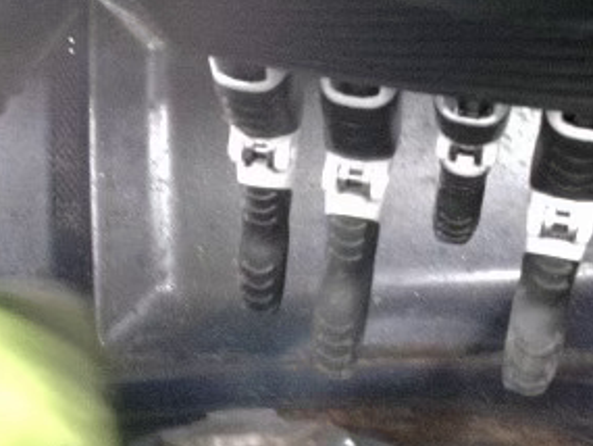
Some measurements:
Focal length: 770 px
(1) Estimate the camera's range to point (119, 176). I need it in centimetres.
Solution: 38.1 cm
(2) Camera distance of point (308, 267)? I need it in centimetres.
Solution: 34.4 cm
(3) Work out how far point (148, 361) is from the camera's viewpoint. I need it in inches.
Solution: 14.1 in
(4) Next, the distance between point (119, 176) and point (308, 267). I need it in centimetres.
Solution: 10.8 cm
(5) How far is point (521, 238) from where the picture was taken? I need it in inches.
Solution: 12.1 in
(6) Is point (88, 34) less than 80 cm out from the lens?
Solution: yes
